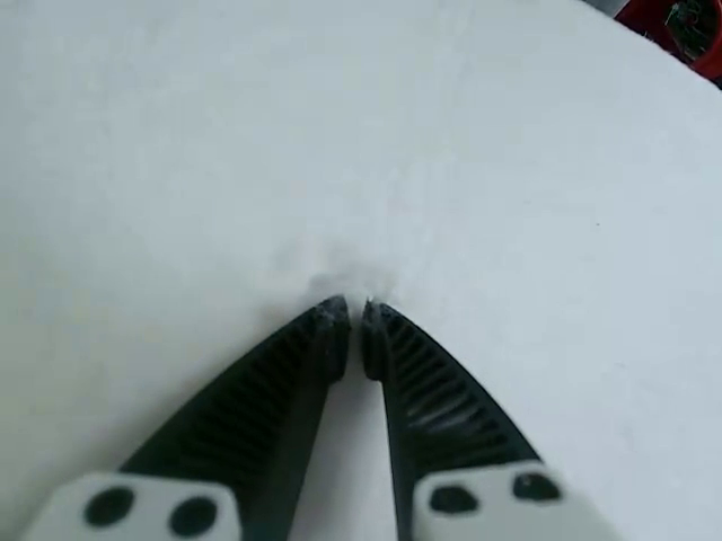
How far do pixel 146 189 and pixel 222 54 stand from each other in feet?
0.15

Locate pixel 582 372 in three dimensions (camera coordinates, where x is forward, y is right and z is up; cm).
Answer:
(18.3, 7.6, -3.6)

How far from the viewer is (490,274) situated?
0.17 m

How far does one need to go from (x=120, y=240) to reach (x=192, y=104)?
44mm

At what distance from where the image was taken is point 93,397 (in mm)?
134

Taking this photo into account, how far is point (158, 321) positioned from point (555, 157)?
0.480 feet

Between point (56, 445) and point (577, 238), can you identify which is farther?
point (577, 238)

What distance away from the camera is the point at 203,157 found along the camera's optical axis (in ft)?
0.48

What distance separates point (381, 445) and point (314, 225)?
0.228ft

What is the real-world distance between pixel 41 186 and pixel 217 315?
0.182ft

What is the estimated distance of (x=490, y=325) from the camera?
172mm

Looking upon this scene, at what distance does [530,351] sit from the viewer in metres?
0.18

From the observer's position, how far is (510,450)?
0.09 metres

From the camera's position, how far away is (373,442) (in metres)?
0.15

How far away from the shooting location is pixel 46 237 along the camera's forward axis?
132 mm

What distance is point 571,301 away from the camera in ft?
0.60

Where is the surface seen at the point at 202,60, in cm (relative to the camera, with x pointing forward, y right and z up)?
(14.8, -4.9, 6.1)

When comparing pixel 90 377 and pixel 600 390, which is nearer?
pixel 90 377

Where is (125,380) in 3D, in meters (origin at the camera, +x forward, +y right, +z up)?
(0.136, -0.065, -0.029)

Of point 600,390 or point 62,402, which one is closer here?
point 62,402

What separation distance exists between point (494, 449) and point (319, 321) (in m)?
0.05
